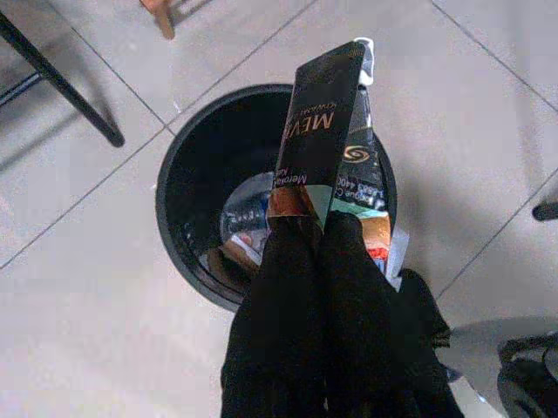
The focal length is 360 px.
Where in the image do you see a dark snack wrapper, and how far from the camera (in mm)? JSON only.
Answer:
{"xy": [323, 131], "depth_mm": 109}

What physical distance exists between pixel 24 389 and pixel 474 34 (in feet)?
3.34

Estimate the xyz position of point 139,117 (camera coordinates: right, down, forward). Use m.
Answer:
(-0.257, -0.166, 0.642)

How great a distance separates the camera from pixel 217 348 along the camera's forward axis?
57.9 cm

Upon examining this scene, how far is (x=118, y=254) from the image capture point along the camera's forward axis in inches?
23.91

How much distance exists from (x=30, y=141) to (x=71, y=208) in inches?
5.70

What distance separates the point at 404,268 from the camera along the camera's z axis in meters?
0.61

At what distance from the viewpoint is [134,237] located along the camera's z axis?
2.008 feet

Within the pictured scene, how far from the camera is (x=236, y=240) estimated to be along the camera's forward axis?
578 millimetres

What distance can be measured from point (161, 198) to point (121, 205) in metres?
0.30

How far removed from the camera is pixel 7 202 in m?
0.62

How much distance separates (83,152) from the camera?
2.065 ft

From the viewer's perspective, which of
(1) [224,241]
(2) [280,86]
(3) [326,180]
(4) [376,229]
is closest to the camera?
(3) [326,180]

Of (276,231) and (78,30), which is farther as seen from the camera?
(78,30)

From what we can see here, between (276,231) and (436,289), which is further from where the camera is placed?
(436,289)

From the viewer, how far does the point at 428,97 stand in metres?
0.66

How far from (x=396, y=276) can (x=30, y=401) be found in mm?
630

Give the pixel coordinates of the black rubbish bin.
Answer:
[193, 173]

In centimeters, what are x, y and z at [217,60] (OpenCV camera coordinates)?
(-11.9, -28.0, 66.3)
